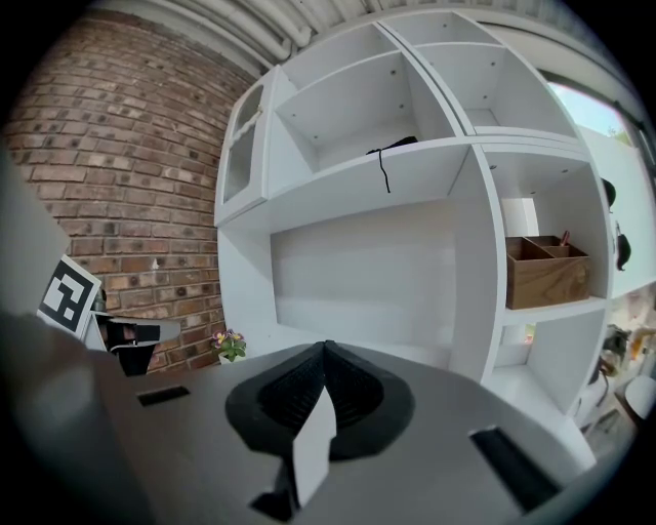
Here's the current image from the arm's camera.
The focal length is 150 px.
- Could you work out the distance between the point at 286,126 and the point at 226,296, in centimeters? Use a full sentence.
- Taking depth into account, the point at 286,126 and the point at 226,296 are 60 cm apart.
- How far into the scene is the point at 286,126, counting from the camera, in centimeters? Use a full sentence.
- The point at 286,126 sits 38 cm from the camera.
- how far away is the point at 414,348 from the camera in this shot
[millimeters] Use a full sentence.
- The range from the camera to the point at 414,348 is 390 mm.
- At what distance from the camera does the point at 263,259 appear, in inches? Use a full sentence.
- The estimated depth of the point at 263,259 from the camera is 25 in.
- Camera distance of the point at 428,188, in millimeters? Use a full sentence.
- Relative to the camera, the point at 428,188 sits at a depth of 297 mm.
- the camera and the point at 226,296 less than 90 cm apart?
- yes
